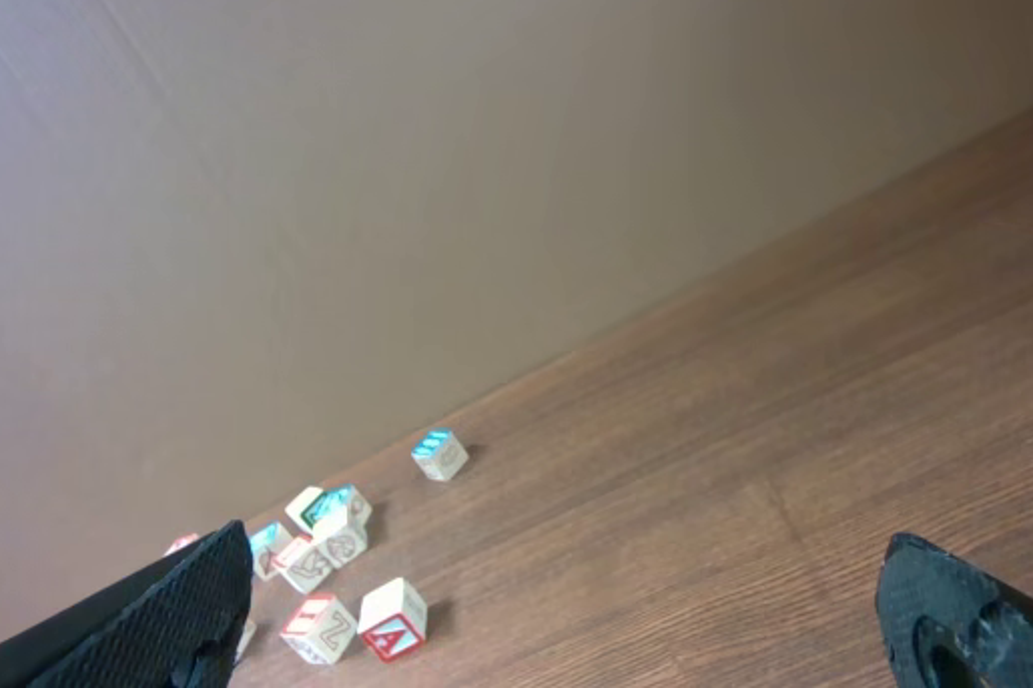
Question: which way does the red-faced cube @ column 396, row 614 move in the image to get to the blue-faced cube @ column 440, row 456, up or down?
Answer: up

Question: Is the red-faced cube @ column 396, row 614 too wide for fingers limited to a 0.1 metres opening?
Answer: no

